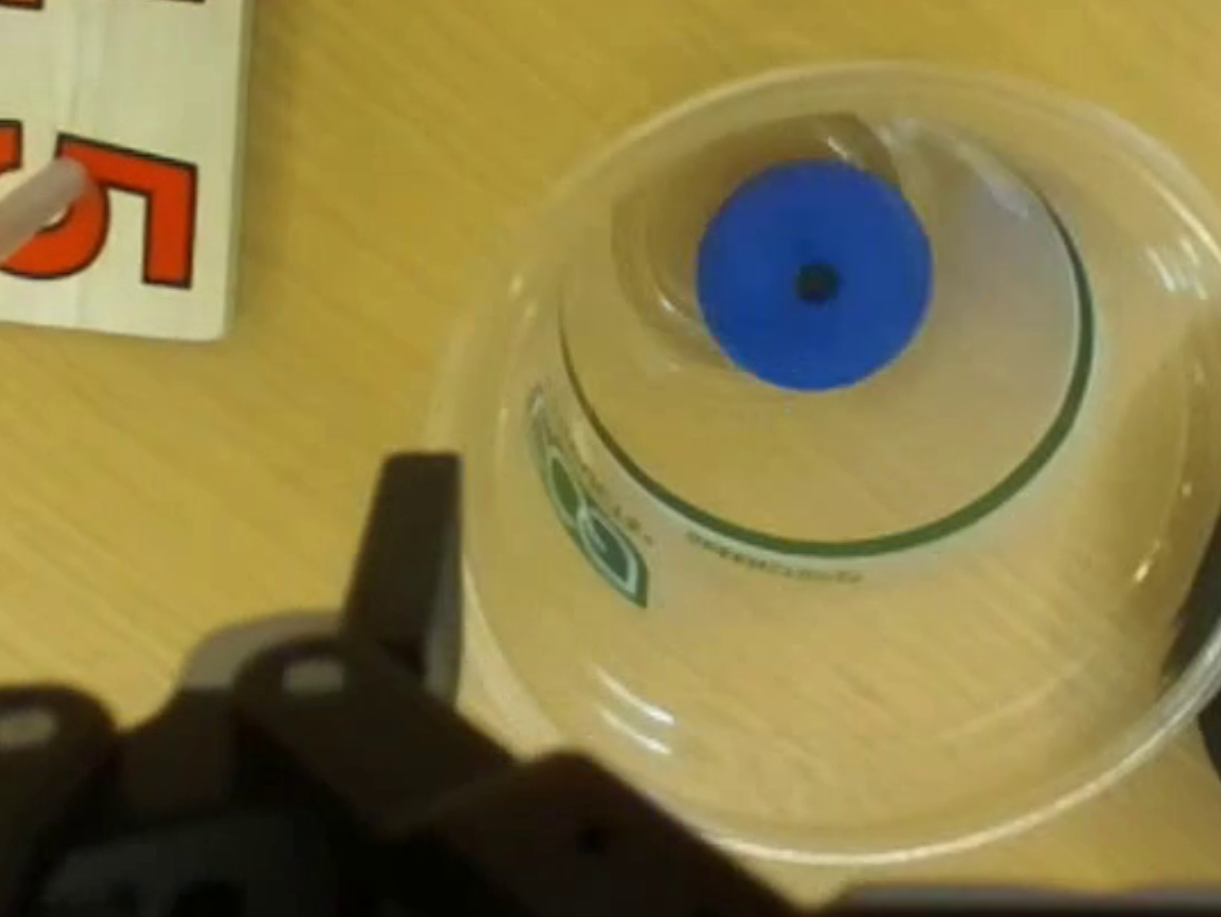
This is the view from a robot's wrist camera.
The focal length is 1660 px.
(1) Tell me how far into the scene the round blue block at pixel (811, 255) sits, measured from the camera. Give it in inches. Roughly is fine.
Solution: 11 in
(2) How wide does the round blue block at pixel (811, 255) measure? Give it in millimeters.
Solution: 38 mm
